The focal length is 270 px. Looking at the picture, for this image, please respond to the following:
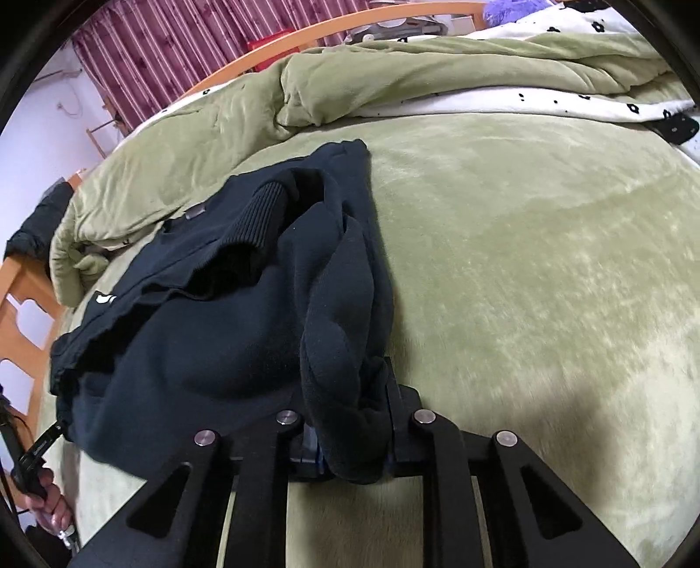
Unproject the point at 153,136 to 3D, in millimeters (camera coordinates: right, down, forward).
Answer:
(-525, -422, 456)

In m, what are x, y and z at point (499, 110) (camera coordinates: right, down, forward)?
(0.198, -0.258, 0.264)

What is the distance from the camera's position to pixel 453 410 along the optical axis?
0.107m

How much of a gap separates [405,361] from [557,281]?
0.319 ft

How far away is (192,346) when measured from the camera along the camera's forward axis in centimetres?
13.4

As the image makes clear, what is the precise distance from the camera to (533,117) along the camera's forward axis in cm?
23.8

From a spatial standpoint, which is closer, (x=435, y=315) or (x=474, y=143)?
(x=435, y=315)

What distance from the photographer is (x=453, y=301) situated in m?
0.138

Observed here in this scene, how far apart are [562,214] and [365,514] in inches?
8.46

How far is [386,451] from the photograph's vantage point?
0.073 meters

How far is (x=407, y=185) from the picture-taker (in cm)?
21.3

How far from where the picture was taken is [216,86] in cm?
52.0

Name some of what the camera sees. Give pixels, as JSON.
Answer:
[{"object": "wooden bed rail", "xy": [26, 297]}, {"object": "white dotted sheet", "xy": [569, 105]}]

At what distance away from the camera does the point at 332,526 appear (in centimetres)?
9.0

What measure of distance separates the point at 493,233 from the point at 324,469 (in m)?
0.159

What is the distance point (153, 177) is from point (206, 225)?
34.5 centimetres

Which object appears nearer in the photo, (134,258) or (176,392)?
(176,392)

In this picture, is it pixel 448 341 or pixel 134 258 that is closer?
pixel 448 341
